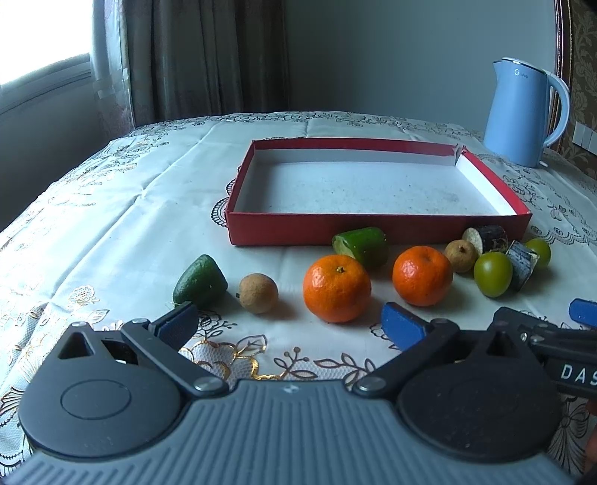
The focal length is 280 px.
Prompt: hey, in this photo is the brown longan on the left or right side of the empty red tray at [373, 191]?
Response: Left.

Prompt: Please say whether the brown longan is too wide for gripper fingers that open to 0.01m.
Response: Yep.

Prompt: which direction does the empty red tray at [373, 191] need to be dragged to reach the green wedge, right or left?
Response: Left.

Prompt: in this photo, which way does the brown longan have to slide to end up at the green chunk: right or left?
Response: Right.

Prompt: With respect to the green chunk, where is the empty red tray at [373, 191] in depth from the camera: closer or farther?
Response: Farther.

